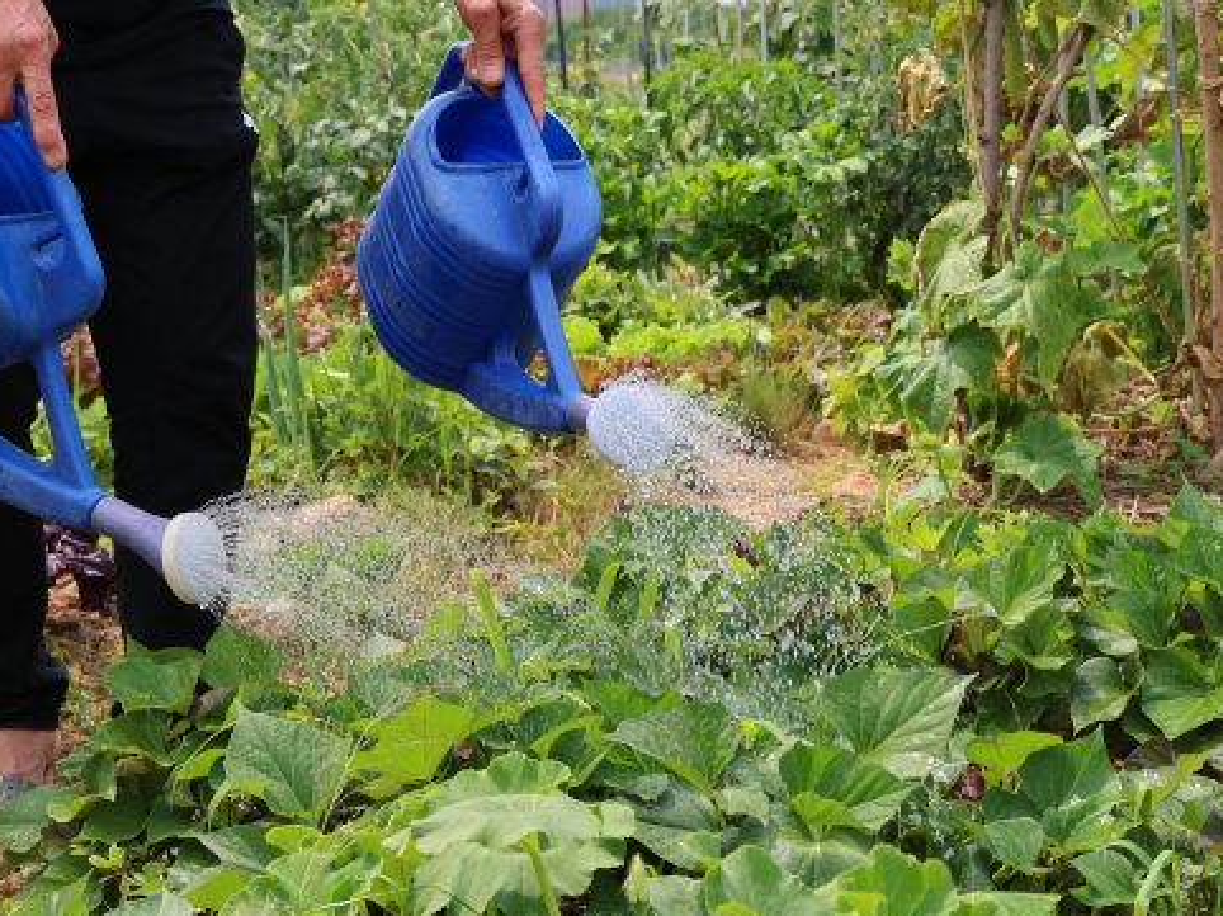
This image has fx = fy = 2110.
[request] Give me the depth of the blue watering can @ (493, 262). (Unit: m)
[reply] 2.10
